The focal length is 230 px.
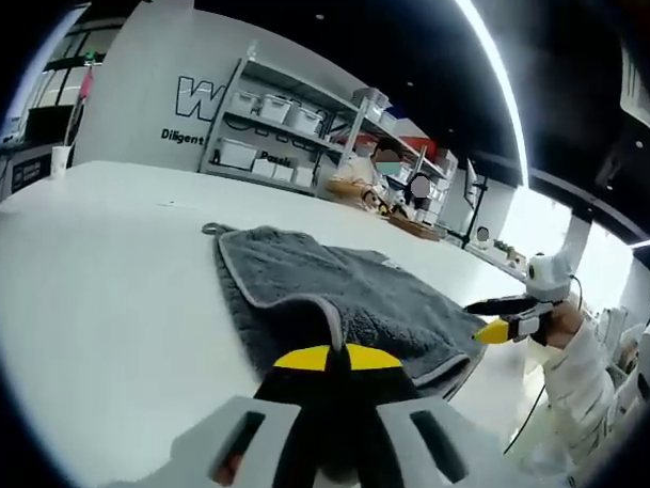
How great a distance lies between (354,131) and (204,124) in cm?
203.0

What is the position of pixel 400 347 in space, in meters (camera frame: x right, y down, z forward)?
(0.066, 0.091, 0.175)

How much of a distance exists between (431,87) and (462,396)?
4.136 metres

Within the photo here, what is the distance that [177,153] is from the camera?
2282 millimetres

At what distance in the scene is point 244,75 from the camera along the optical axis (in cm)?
214.2

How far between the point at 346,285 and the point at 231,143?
8.385 feet

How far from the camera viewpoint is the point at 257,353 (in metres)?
0.148

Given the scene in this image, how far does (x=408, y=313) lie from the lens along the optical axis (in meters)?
0.280

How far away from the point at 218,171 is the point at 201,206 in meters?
2.086

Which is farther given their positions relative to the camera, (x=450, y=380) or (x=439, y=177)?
(x=439, y=177)

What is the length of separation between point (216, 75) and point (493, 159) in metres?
5.642

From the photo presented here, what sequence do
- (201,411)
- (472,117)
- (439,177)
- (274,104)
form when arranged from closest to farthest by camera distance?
(201,411) → (274,104) → (472,117) → (439,177)

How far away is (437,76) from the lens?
2.418m

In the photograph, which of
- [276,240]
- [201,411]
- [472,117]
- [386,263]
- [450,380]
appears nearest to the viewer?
[201,411]

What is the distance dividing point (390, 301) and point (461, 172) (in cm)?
606.7

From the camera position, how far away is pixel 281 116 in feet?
7.215

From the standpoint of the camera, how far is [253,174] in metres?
2.448

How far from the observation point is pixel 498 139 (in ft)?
10.385

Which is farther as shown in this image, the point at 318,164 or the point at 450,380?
the point at 318,164

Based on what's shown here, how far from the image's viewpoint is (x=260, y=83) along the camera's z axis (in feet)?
7.644

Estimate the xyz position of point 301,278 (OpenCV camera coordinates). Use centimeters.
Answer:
(-2.9, 4.1, 27.1)

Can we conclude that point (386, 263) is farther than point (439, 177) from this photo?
No

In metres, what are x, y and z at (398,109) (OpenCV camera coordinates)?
(1.392, -2.611, 3.646)
